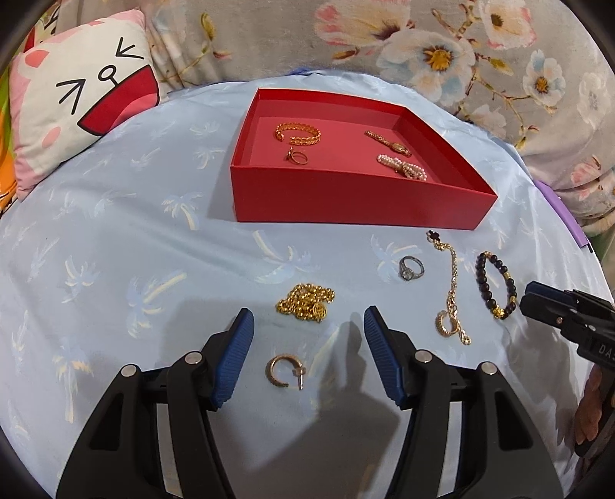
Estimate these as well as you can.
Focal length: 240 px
> Point 333,83: less than 0.28 m from camera?
no
> From where the camera sits, does point 240,213 lie nearer than point 221,328?
no
> closer one? point 218,439 / point 425,138
point 218,439
> What depth does the camera see point 275,238 at?
about 0.169 m
